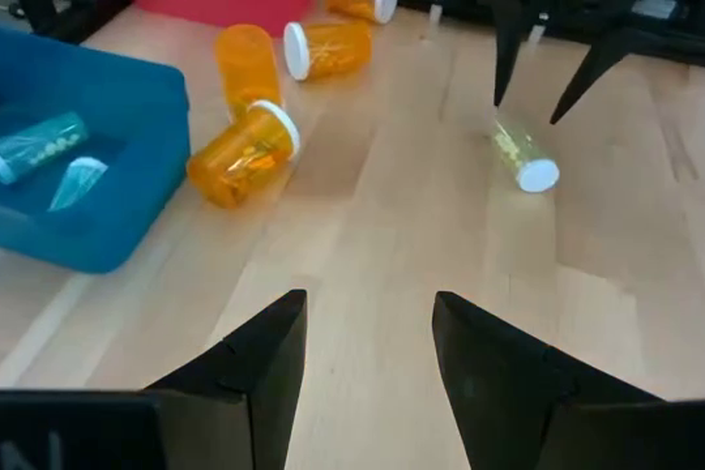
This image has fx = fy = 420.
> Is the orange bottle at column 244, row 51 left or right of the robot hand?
left
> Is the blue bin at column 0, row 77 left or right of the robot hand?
left
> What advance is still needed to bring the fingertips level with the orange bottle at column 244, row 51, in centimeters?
about 21.2 cm
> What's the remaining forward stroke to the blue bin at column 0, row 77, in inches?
about 9.0 in
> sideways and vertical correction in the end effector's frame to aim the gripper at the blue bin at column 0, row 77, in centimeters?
left: 25.3 cm and up: 6.2 cm
